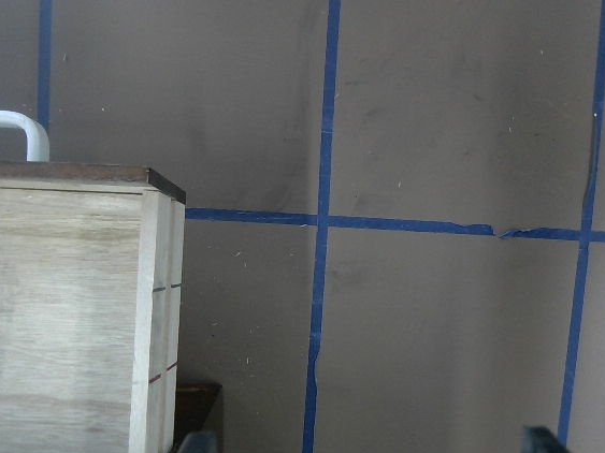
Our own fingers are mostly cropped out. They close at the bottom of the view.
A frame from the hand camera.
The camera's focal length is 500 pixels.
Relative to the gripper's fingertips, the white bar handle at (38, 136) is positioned 19.8cm to the left, 12.0cm up and 16.7cm forward.
